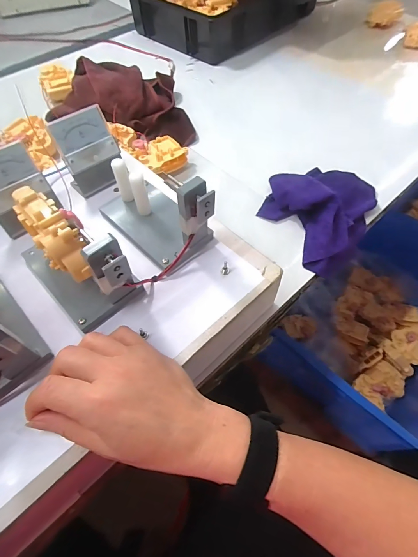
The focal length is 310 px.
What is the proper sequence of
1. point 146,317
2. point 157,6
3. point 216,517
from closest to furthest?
point 146,317, point 216,517, point 157,6

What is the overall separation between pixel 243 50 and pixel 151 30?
0.237m

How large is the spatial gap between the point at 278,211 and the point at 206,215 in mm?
205

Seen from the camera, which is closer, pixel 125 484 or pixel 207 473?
pixel 207 473

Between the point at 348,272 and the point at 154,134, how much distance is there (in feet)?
2.361

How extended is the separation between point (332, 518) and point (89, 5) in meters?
1.268

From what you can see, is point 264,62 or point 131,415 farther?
point 264,62

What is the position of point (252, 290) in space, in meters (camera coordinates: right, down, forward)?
(0.042, 0.012, 0.305)

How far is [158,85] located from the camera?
0.565 meters

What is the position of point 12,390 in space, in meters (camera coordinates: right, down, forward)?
(-0.161, 0.092, 0.253)

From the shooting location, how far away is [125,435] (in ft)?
0.670

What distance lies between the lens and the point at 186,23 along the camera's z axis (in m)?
0.653

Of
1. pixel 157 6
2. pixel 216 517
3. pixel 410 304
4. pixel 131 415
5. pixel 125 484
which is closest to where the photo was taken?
pixel 131 415

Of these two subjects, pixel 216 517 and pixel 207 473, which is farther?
pixel 216 517

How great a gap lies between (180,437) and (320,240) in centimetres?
29.6

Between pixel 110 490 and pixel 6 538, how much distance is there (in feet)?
1.204

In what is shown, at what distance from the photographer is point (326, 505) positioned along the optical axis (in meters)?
0.212

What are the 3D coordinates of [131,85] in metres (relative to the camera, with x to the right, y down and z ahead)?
(-0.138, -0.345, 0.553)

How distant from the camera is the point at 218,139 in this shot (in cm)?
55.3

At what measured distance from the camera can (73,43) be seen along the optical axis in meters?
0.763

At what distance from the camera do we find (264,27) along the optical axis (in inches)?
27.12

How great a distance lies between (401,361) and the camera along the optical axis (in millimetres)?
757

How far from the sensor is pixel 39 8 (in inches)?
33.46
